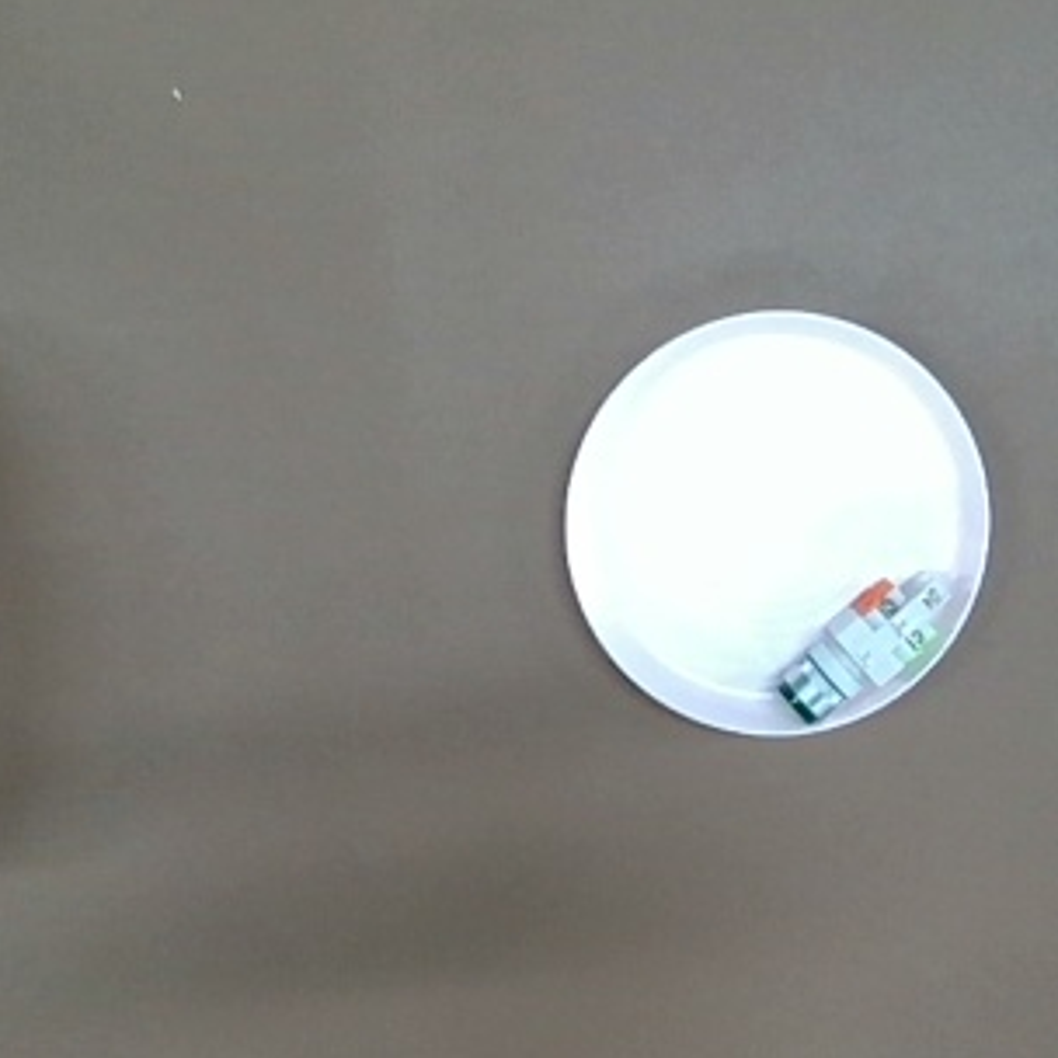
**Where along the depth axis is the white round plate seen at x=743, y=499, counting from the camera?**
23.6 inches.

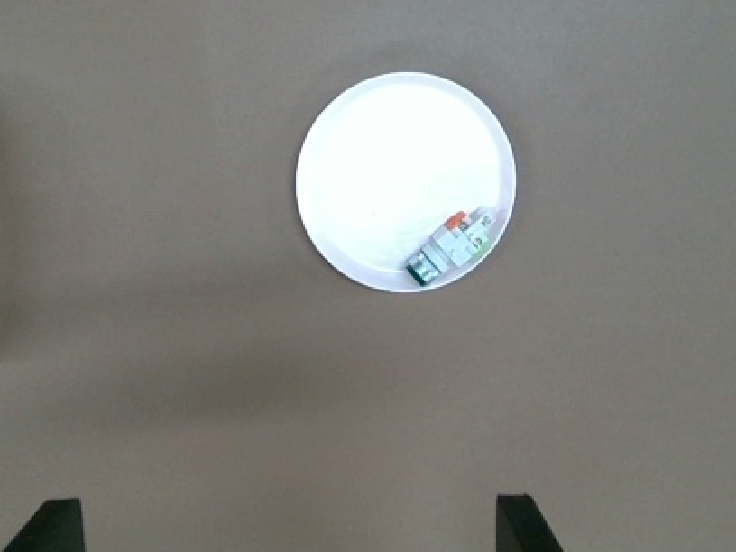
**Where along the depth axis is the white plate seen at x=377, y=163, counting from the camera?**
23.5 inches.

